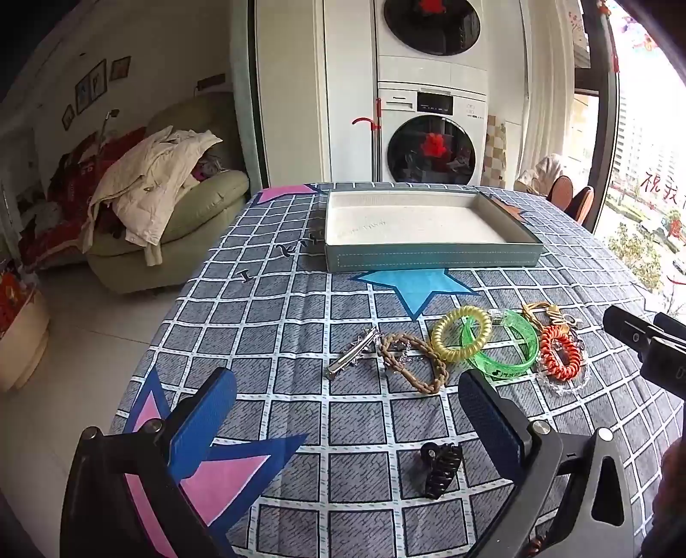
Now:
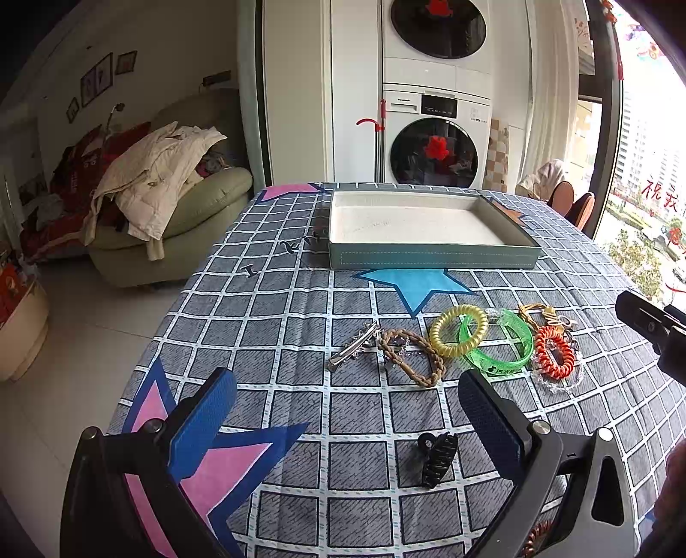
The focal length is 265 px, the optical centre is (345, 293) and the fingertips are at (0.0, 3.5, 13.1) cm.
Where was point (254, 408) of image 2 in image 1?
[251, 419]
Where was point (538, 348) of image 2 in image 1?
[543, 349]
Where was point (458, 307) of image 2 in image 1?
[460, 309]
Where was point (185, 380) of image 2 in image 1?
[181, 391]
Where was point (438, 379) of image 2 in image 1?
[441, 385]
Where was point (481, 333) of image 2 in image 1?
[485, 336]
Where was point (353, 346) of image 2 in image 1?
[351, 352]
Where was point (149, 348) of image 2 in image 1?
[145, 358]
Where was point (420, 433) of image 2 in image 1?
[423, 442]
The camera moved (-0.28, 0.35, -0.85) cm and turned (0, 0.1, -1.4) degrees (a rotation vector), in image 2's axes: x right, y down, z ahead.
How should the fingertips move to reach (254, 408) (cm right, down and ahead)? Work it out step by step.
Match in image 1: (251, 419)
Lens distortion: too large to triangulate
Depth by eye: about 17.6 cm
Right of the camera: about -6.8 cm
Down from the camera: about 8.6 cm
From the fingertips = (right, down, depth) - fingertips = (-6.8, 8.6, 17.6) - (0.0, 3.5, 13.1) = (-6.8, 5.1, 4.5) cm
Would the fingertips close on that exact spot? no
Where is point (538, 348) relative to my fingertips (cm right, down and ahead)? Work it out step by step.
Match in image 1: (543, 349)
Lens distortion: too large to triangulate
Depth by eye: about 19.0 cm
Right of the camera: about 17.4 cm
Down from the camera: about 5.0 cm
From the fingertips = (right, down, depth) - fingertips = (17.4, 5.0, 19.0) - (0.0, 3.5, 13.1) = (17.4, 1.5, 5.9) cm
Would the fingertips close on that exact spot? no
